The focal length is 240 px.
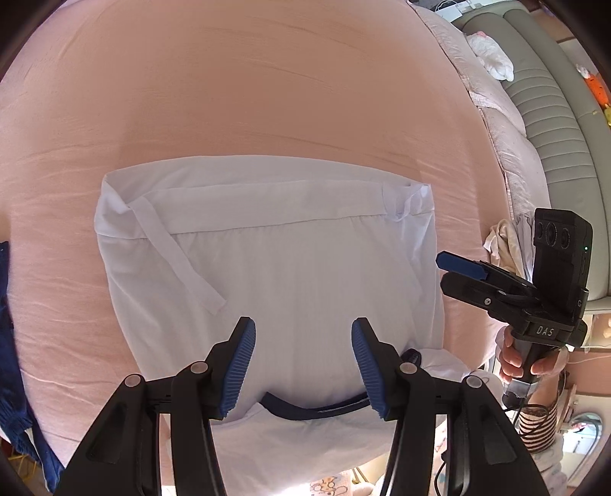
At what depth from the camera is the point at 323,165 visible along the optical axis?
0.231m

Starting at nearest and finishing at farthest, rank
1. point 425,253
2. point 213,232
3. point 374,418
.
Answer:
point 213,232
point 374,418
point 425,253

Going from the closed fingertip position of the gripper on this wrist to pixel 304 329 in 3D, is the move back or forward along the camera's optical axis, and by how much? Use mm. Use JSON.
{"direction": "forward", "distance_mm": 80}

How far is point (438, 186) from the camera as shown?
30.8cm

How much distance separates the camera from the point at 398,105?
11.60 inches

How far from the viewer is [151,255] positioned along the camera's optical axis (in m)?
0.167

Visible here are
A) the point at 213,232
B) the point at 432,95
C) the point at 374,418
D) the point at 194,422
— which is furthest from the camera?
the point at 432,95

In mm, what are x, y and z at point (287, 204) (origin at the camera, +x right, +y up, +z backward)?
(-14, 52, -212)

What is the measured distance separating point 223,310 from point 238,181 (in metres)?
0.112

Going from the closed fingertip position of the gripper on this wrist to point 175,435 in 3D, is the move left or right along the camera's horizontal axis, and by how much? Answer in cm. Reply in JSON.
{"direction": "left", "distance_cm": 3.4}

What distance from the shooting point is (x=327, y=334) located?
0.714ft

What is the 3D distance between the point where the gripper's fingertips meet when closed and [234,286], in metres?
0.084

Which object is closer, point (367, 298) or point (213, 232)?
point (213, 232)

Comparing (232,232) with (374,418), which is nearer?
(232,232)

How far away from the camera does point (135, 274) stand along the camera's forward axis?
16.0 cm

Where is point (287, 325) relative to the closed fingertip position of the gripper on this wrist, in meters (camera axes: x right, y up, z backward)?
(-0.013, -0.023, -0.074)

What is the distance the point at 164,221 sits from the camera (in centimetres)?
16.6

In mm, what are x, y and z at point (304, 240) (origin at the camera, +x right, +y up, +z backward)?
(2, 19, -216)

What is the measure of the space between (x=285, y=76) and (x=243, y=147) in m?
0.128

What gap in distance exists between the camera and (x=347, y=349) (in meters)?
0.225

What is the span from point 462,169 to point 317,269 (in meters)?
0.367

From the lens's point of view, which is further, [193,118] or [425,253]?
[425,253]

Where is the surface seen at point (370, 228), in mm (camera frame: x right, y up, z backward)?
(73, 35, -242)

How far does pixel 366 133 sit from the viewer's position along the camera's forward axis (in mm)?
260

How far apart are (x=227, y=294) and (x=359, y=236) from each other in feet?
0.463

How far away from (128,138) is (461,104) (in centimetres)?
70.2

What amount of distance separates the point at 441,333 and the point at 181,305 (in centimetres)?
32.6
